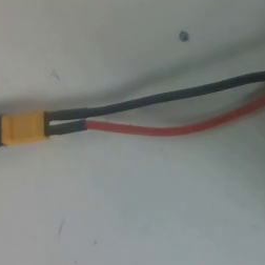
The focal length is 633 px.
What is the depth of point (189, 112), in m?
0.22
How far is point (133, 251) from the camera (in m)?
0.24
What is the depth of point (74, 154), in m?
0.23
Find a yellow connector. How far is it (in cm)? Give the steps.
Position in the image: (23, 128)
Edges: (1, 130), (44, 127)
Size in pixels = √((44 - 1)² + (130 - 127)²) = 43 px
True size ≈ 1.6 cm
Distance from the camera = focal length × true size / size in pixels = 633 × 1.6 / 43 = 23.6 cm
